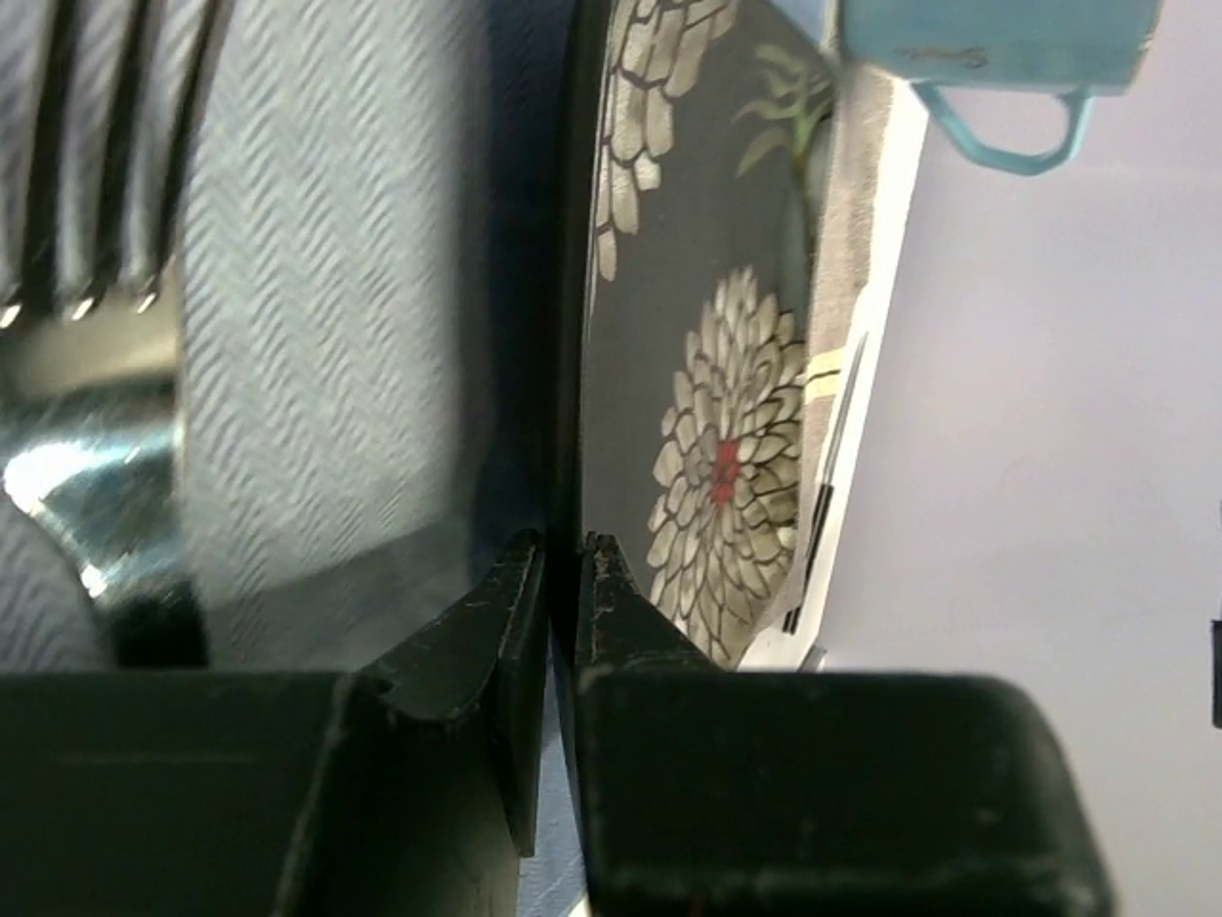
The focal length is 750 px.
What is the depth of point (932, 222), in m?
0.667
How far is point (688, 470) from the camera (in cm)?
23.1
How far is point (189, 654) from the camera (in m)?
0.101
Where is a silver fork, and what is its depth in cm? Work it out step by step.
Location: (90, 352)
Edges: (99, 613), (118, 61)
Size in the image = sqrt((118 - 99)^2 + (613 - 61)^2) = 552 px
Real size: about 6.1 cm
Depth = focal length * real size / size in the image = 750 * 6.1 / 552 = 8.3 cm
